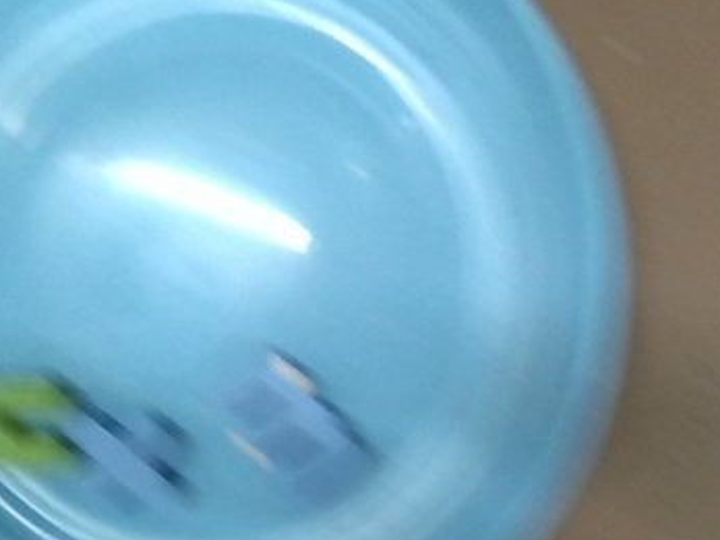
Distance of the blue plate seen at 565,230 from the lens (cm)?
18.4 centimetres
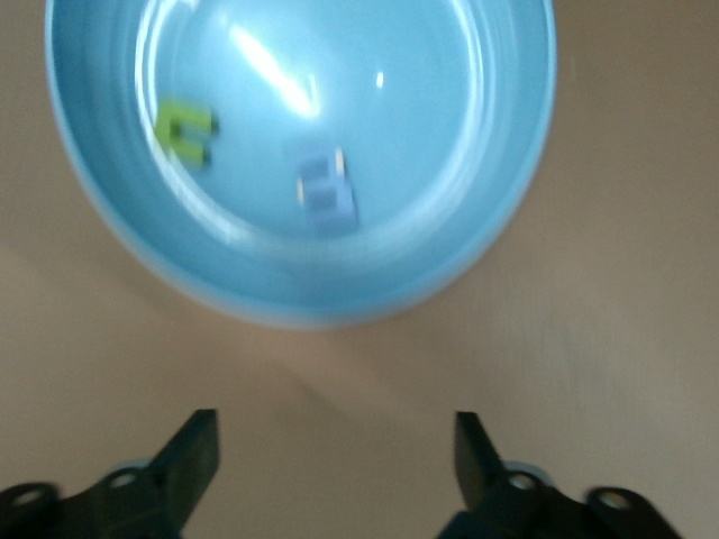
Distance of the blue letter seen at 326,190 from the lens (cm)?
20.0 centimetres
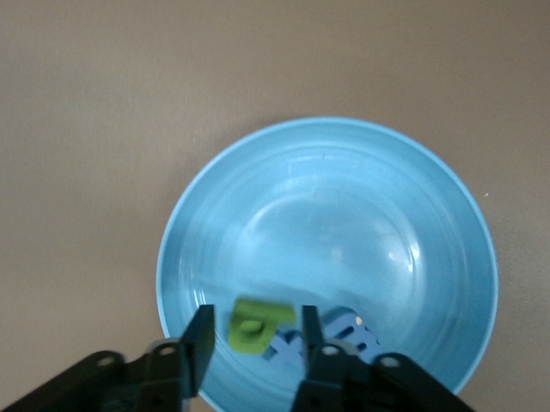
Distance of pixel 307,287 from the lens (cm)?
22.0 centimetres
